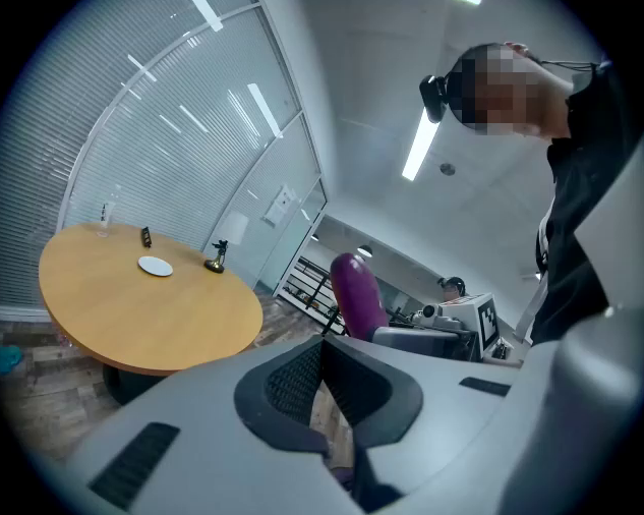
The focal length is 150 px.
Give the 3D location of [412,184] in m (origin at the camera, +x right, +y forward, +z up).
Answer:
(1.597, 2.341, 1.285)

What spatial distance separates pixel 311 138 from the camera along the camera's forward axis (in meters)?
1.591

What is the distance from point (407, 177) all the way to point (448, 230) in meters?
1.620

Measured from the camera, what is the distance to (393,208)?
2958mm

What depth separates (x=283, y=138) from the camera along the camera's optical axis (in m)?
1.289

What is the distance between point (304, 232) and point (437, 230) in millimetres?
2769

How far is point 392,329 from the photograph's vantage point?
0.128m

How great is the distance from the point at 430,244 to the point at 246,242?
3261 millimetres

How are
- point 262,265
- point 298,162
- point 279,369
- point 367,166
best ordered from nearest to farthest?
point 279,369 < point 298,162 < point 262,265 < point 367,166

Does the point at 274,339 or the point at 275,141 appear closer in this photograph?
the point at 275,141

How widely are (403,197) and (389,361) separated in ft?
11.067

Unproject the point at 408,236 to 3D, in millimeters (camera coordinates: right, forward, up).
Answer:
(1738, 2844, 420)

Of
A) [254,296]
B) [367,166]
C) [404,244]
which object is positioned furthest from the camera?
[404,244]

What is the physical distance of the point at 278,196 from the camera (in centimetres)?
172.6

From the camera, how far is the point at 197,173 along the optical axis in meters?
0.812

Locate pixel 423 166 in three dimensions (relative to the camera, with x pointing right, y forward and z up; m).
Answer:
(1.551, 1.894, 1.390)

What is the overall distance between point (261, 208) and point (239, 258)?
2.046 feet

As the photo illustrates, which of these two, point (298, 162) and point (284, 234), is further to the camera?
point (284, 234)

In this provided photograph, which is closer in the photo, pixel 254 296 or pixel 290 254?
pixel 254 296

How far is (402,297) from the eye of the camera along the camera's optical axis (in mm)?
4046

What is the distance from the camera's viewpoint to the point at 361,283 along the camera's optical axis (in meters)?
0.147

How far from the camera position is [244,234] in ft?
5.081

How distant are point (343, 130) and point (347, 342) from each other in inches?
107.92
